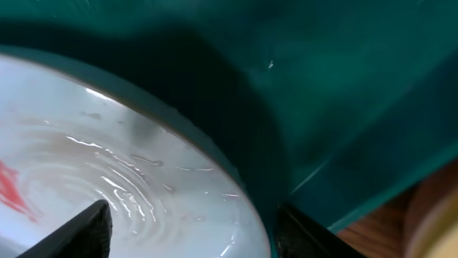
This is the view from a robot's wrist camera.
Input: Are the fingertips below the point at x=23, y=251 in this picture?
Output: No.
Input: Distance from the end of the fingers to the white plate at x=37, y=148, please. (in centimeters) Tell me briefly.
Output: The gap is 7.1 cm.
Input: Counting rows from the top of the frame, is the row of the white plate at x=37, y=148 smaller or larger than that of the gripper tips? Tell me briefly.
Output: The row number is smaller for the white plate at x=37, y=148.
